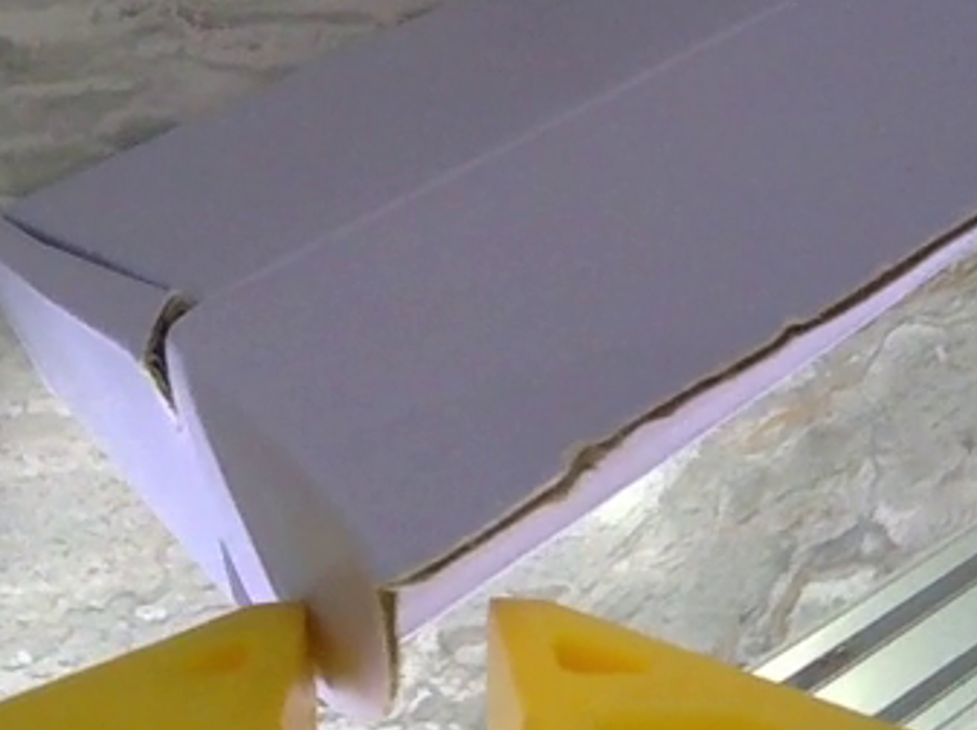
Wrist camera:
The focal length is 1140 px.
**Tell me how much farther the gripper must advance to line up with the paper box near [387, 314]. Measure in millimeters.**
27 mm

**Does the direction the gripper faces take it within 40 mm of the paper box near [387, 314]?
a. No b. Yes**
b.

